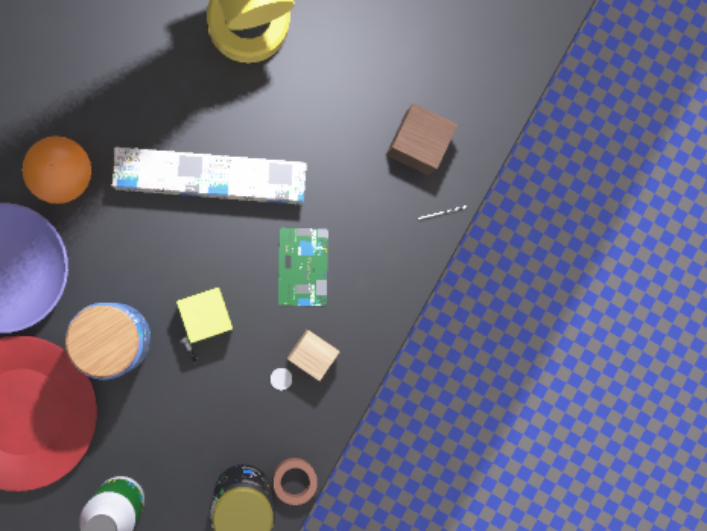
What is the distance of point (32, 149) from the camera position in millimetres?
1065

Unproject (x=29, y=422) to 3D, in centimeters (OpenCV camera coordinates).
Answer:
(-35.1, 17.0, 110.2)

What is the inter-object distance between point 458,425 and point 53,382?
1159mm

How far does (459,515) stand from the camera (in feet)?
6.91

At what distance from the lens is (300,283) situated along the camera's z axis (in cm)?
114.2

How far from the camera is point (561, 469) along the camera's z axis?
2132mm

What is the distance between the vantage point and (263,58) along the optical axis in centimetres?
113.9

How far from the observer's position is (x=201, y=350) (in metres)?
1.13

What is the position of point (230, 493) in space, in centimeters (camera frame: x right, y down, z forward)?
(-11.8, 21.9, 98.2)

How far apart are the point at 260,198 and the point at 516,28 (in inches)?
13.95

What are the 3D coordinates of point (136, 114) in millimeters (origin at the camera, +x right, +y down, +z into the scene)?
(-241, -167, 1132)

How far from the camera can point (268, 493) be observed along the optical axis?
1014 mm

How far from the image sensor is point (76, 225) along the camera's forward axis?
44.08 inches

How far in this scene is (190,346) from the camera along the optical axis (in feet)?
3.68
